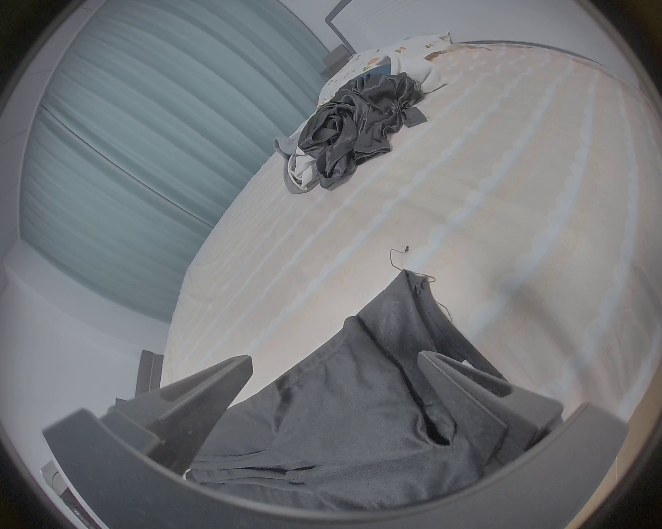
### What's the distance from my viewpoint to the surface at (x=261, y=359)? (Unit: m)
0.238 m

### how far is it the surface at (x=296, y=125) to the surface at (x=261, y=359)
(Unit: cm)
159.6 cm

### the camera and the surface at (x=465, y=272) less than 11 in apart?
yes

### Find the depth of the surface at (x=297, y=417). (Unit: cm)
15.3 cm

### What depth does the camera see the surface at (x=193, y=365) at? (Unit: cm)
39.9 cm

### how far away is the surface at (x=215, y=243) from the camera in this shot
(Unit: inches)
32.6 in

